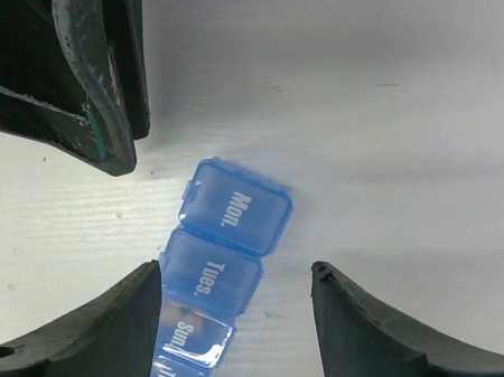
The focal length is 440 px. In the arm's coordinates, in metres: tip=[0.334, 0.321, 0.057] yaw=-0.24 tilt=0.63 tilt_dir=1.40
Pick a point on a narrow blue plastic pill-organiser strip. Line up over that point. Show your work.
Narrow blue plastic pill-organiser strip: at (235, 213)
Where the gripper would land: (239, 251)
Offset right in the image: about 0.000 m
Offset up in the image: about 0.014 m
Image right, in the arm's axes = (cos(yaw), sin(yaw)) = (cos(-0.24), sin(-0.24)) = (0.971, -0.238)
Image up, in the arm's axes = (-sin(yaw), cos(yaw)) = (0.238, 0.971)
Move = offset right * image right + offset up * image up = 0.000 * (0.971, -0.238) + 0.014 * (0.238, 0.971) = (0.003, 0.014) m
Goal = tip + move = (0.334, 0.321) + (0.003, 0.014) = (0.337, 0.335) m
Distance to move = sqrt(0.003^2 + 0.014^2) = 0.014 m
Lined up before moving (within 0.02 m)? 0.014 < 0.02, so yes
